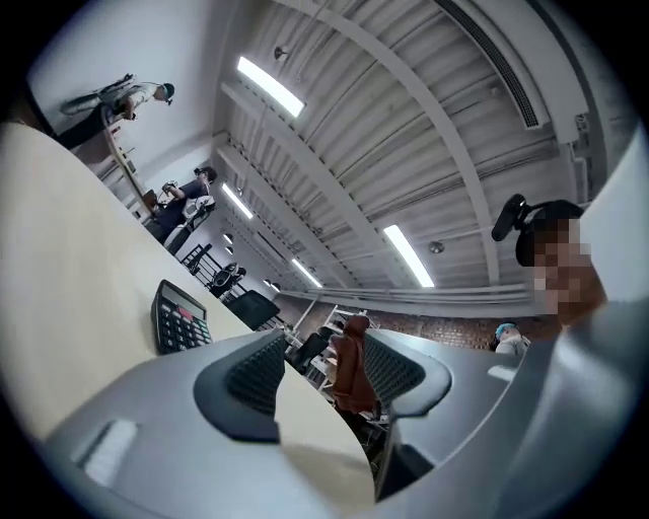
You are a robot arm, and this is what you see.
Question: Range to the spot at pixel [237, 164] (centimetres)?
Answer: about 308.8 cm

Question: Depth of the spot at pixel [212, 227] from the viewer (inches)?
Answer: about 184.7 in

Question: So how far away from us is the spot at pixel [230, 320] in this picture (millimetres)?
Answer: about 628 mm

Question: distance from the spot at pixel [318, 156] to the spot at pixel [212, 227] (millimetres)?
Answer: about 4586 mm

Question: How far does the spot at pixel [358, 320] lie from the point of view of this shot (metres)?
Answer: about 0.252 m

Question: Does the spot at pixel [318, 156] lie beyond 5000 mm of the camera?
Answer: no

